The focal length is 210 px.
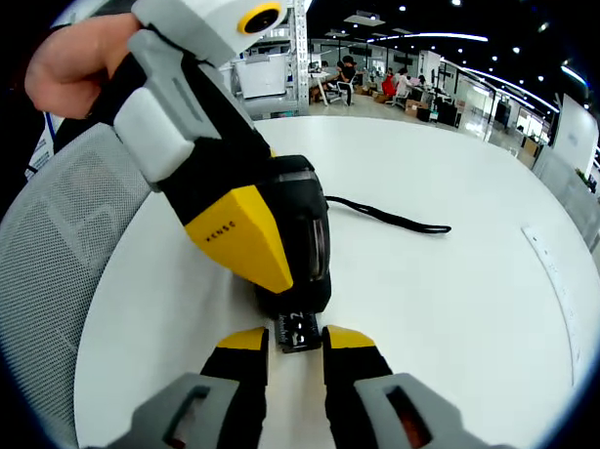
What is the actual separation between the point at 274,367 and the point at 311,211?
0.098 m

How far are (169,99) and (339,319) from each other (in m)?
0.151

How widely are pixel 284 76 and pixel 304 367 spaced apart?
120.6cm

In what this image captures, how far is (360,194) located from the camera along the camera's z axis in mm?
230

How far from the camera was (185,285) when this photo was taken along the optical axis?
14.9cm

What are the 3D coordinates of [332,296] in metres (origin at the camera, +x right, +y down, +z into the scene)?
(0.024, 0.052, 0.142)

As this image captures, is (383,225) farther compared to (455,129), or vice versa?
(455,129)

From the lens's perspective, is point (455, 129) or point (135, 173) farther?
point (455, 129)

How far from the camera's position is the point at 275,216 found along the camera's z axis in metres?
0.096

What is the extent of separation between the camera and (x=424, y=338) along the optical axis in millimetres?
111

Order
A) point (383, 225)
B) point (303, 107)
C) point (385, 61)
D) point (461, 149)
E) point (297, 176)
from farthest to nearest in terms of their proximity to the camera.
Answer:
point (385, 61) > point (303, 107) > point (461, 149) > point (383, 225) > point (297, 176)

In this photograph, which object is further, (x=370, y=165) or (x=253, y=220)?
(x=370, y=165)

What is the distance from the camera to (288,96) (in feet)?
3.148

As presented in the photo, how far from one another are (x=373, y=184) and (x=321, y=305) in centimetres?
18.1

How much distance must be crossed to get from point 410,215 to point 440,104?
4733 millimetres

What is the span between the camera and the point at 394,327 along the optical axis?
0.395ft

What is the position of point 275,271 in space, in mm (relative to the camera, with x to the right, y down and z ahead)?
(-10, 19, 80)

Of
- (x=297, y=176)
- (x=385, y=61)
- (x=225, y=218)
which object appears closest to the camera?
(x=225, y=218)

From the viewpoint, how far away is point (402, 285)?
0.144 metres

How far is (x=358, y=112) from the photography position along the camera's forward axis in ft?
10.262

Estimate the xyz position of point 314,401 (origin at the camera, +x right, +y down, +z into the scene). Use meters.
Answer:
(0.009, 0.105, 0.088)

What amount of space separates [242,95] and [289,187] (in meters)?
1.266

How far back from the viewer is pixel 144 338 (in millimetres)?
110
